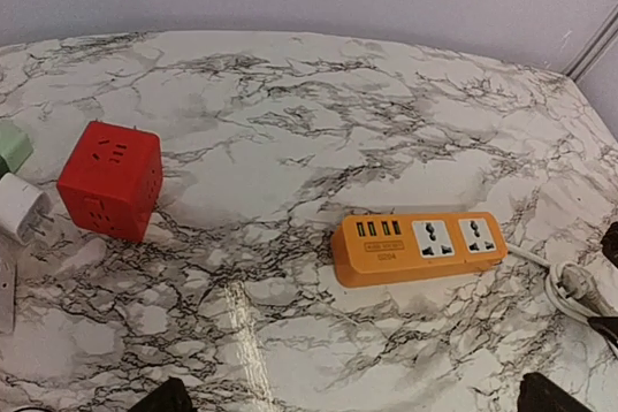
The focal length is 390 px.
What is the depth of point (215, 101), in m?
0.363
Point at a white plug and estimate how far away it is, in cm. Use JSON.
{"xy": [15, 205], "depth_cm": 21.2}
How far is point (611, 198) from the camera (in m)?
0.528
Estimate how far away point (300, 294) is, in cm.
28.6
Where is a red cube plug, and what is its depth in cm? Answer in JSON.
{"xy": [109, 182], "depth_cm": 21.8}
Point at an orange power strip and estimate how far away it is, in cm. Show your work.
Pixel: (381, 250)
Opposite edges: (419, 214), (420, 279)
Apparent size = sqrt((420 - 419)^2 + (279 - 214)^2) = 65 px
Physical size ≈ 5.4 cm
Distance from the camera = focal length * physical size / apparent size = 390 * 5.4 / 65 = 32.4 cm
